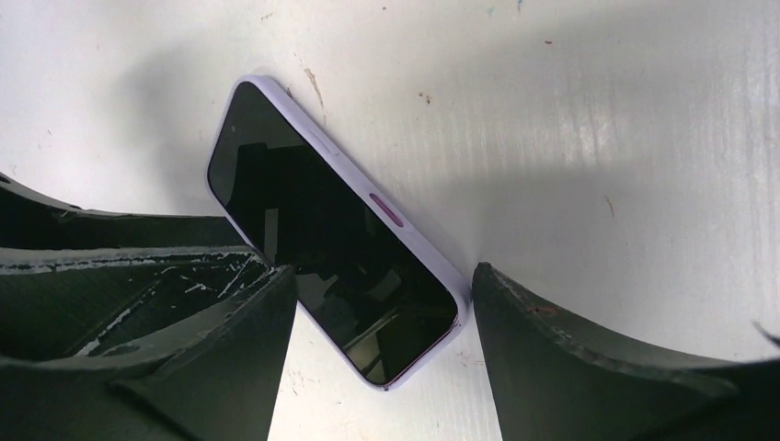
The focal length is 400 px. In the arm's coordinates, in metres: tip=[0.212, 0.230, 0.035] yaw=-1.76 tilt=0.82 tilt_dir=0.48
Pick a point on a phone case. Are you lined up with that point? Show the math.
Phone case: at (437, 264)
Spot straight below the gripper: (409, 258)
Error right in the image: about 0.010 m
Error up in the image: about -0.001 m
Image right, in the arm's axes = (cos(yaw), sin(yaw)) = (cos(-1.76), sin(-1.76)) = (-0.188, -0.982)
Image up, in the arm's axes = (-sin(yaw), cos(yaw)) = (0.982, -0.188)
Move = error right * image right + error up * image up = 0.010 * (-0.188, -0.982) + (-0.001) * (0.982, -0.188) = (-0.003, -0.010) m
New position = tip + move = (0.212, 0.230) + (-0.003, -0.010) = (0.209, 0.220) m
Distance to move = sqrt((-0.003)^2 + (-0.010)^2) = 0.010 m
Lined up (within 0.02 m)? 0.010 < 0.02, so yes
